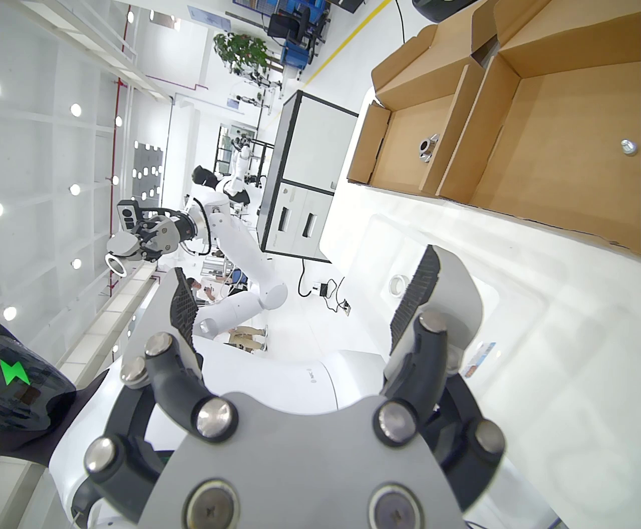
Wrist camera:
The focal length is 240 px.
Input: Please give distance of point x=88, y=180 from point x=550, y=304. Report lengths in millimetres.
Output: Around 6330 mm.
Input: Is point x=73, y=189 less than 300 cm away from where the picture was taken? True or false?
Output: False
